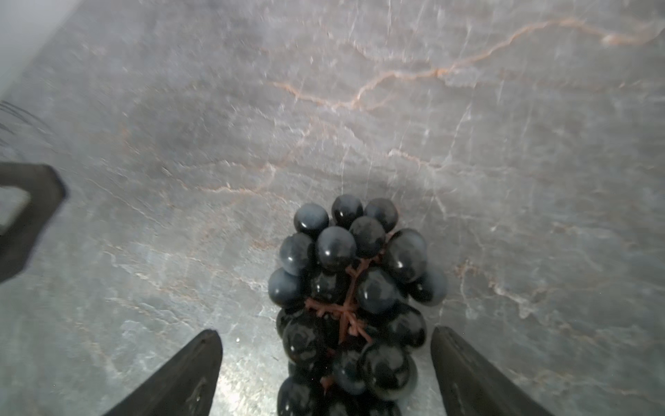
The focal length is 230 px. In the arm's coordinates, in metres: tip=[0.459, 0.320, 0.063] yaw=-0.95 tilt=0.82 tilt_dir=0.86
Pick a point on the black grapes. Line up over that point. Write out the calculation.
Black grapes: pixel (345, 269)
Going straight down, the gripper lands at: (325, 336)
Error right in the picture ≈ 0.009 m
Error up in the picture ≈ 0.025 m
Picture right, in the arm's axes = (cos(yaw), sin(yaw)) = (cos(-0.95), sin(-0.95)) = (0.582, -0.813)
Picture up, in the arm's axes = (-sin(yaw), cos(yaw)) = (0.813, 0.582)
Move = error right × picture right + error up × picture up = 0.009 × (0.582, -0.813) + 0.025 × (0.813, 0.582) = (0.026, 0.007) m
New position = tip + move = (0.459, 0.320) + (0.026, 0.007) = (0.485, 0.327) m
Length of the move = √(0.026² + 0.007²) = 0.027 m
Lined up to begin with (within 0.02 m)? 0.027 ≥ 0.02, so no
